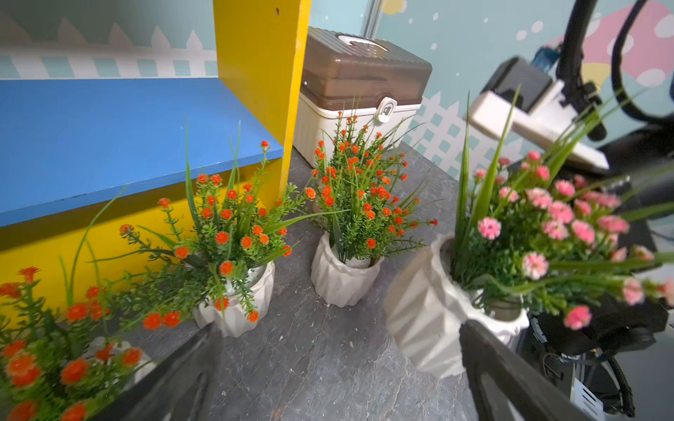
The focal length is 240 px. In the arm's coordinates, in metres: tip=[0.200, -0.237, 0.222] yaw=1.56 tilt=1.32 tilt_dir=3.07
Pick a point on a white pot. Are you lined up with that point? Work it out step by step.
White pot: at (342, 282)
Where the gripper would land if lowered straight down: (311, 384)
Gap right in the picture ≈ 0.044 m
Gap up in the picture ≈ 0.119 m
Picture right, in the arm's axes = (cos(yaw), sin(yaw)) = (cos(1.56), sin(1.56)) = (0.011, 1.000)
Picture up, in the arm's axes = (-sin(yaw), cos(yaw)) = (-1.000, 0.011)
Move = gap right × picture right + gap up × picture up = 0.044 × (0.011, 1.000) + 0.119 × (-1.000, 0.011) = (-0.119, 0.045) m
Target = tip + move = (0.200, -0.237) + (-0.119, 0.045) = (0.081, -0.192) m
Distance to move = √((-0.119)² + 0.045²) = 0.127 m
Lined up (within 0.02 m)? 0.127 ≥ 0.02, so no
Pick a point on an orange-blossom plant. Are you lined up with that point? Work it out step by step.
Orange-blossom plant: at (356, 179)
Where the gripper would land if lowered straight down: (311, 384)
Gap right in the picture ≈ 0.029 m
Gap up in the picture ≈ 0.167 m
Picture right, in the arm's axes = (cos(yaw), sin(yaw)) = (cos(1.56), sin(1.56)) = (0.011, 1.000)
Picture up, in the arm's axes = (-sin(yaw), cos(yaw)) = (-1.000, 0.011)
Move = gap right × picture right + gap up × picture up = 0.029 × (0.011, 1.000) + 0.167 × (-1.000, 0.011) = (-0.167, 0.031) m
Target = tip + move = (0.200, -0.237) + (-0.167, 0.031) = (0.033, -0.206) m
Distance to move = √((-0.167)² + 0.031²) = 0.170 m
Lined up (within 0.02 m)? 0.170 ≥ 0.02, so no
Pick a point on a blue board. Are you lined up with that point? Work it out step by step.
Blue board: at (92, 138)
Where the gripper would land if lowered straight down: (311, 384)
Gap right in the picture ≈ -0.228 m
Gap up in the picture ≈ 0.169 m
Picture right, in the arm's axes = (cos(yaw), sin(yaw)) = (cos(1.56), sin(1.56)) = (0.011, 1.000)
Picture up, in the arm's axes = (-sin(yaw), cos(yaw)) = (-1.000, 0.011)
Move = gap right × picture right + gap up × picture up = -0.228 × (0.011, 1.000) + 0.169 × (-1.000, 0.011) = (-0.172, -0.226) m
Target = tip + move = (0.200, -0.237) + (-0.172, -0.226) = (0.028, -0.463) m
Distance to move = √((-0.172)² + (-0.226)²) = 0.284 m
Lined up (within 0.02 m)? 0.284 ≥ 0.02, so no
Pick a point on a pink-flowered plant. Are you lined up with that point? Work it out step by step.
Pink-flowered plant: at (541, 256)
Where the gripper would land if lowered straight down: (311, 384)
Gap right in the picture ≈ 0.106 m
Gap up in the picture ≈ 0.039 m
Picture right, in the arm's axes = (cos(yaw), sin(yaw)) = (cos(1.56), sin(1.56)) = (0.011, 1.000)
Picture up, in the arm's axes = (-sin(yaw), cos(yaw)) = (-1.000, 0.011)
Move = gap right × picture right + gap up × picture up = 0.106 × (0.011, 1.000) + 0.039 × (-1.000, 0.011) = (-0.038, 0.106) m
Target = tip + move = (0.200, -0.237) + (-0.038, 0.106) = (0.162, -0.131) m
Distance to move = √((-0.038)² + 0.106²) = 0.113 m
Lined up (within 0.02 m)? 0.113 ≥ 0.02, so no
